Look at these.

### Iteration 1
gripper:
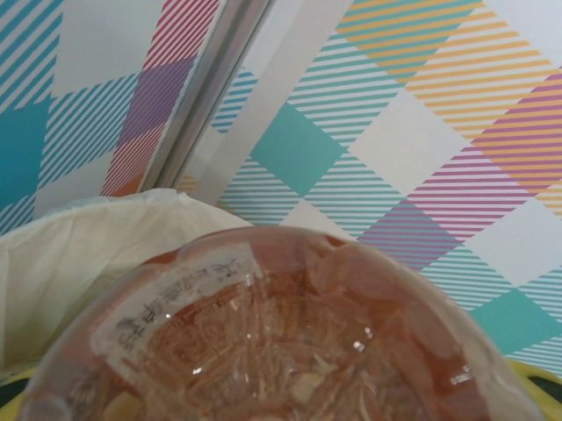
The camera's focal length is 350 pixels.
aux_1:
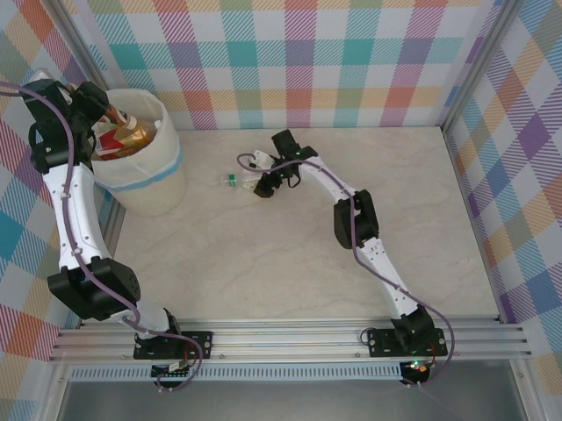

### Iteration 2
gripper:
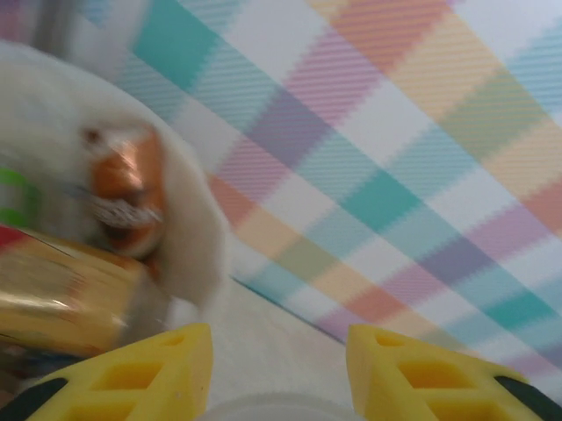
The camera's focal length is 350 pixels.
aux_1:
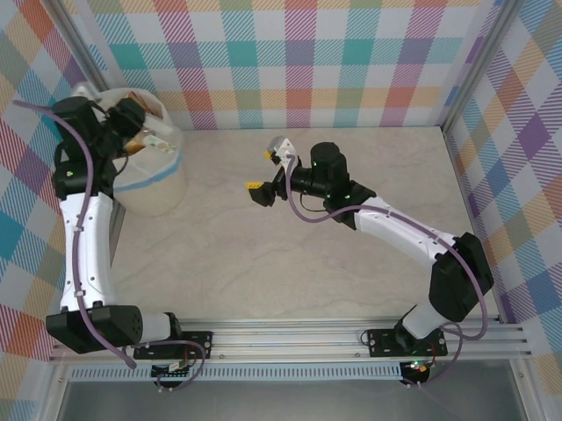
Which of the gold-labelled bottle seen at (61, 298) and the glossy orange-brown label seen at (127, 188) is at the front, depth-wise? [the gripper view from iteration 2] the gold-labelled bottle
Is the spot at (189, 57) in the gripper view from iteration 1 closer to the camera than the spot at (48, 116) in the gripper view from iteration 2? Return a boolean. false
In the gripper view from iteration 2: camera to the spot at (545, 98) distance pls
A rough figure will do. 39 cm
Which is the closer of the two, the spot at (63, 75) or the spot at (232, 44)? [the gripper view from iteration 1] the spot at (63, 75)
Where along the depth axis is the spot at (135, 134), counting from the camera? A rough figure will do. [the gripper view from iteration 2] 27 cm
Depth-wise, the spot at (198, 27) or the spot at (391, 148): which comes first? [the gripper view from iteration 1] the spot at (198, 27)
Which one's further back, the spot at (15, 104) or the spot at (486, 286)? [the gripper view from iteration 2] the spot at (486, 286)
